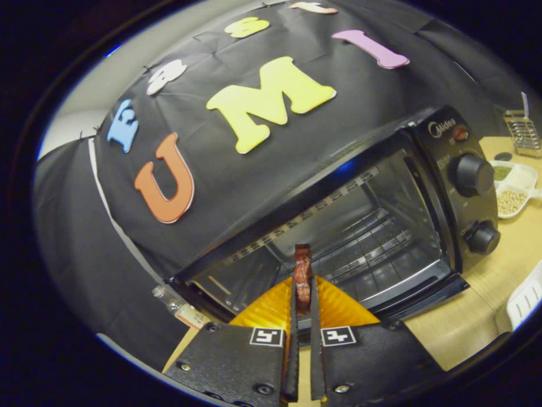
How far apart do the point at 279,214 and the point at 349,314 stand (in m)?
0.09

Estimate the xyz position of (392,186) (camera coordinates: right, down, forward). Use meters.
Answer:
(0.140, -0.024, 0.178)

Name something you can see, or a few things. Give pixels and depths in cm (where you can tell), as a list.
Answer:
- wire holder (524, 133)
- wire rack (373, 243)
- table (537, 237)
- orange ribbed plate (339, 311): 8.1 cm
- black toaster oven (441, 186): 8.5 cm
- white divided dish (514, 189)

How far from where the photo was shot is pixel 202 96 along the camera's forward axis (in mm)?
529

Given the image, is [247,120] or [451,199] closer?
[451,199]

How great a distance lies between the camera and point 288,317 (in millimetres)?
82

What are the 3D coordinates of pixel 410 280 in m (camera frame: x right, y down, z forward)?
(0.145, 0.098, 0.135)

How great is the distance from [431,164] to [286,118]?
475mm

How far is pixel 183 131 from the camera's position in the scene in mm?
563

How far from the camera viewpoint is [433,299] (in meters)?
0.10

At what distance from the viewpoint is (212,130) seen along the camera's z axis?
0.54 m

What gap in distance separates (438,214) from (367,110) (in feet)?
1.54

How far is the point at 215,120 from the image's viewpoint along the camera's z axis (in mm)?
533

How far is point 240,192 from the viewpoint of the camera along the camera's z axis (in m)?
0.55

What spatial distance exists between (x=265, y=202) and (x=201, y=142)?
12.70 inches

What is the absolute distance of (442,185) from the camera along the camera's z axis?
83 millimetres

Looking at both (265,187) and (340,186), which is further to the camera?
(265,187)

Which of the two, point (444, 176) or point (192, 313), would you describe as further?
point (192, 313)
